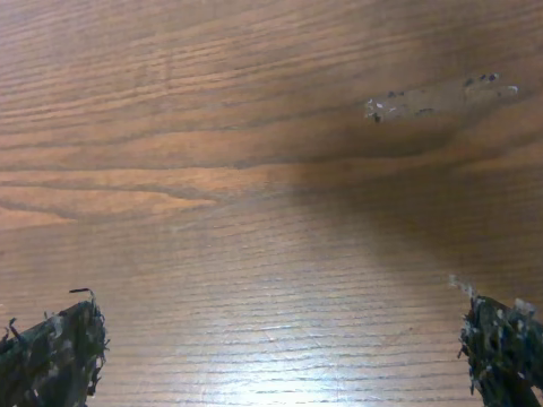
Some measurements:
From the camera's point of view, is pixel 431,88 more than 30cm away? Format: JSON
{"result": false}
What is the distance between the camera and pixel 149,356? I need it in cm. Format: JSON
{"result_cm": 22.1}
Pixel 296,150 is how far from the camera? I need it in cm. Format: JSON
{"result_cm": 22.2}
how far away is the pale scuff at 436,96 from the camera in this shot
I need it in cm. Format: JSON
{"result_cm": 20.8}
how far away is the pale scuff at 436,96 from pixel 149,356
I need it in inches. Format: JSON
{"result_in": 9.0}
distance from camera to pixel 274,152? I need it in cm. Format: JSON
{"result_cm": 22.5}
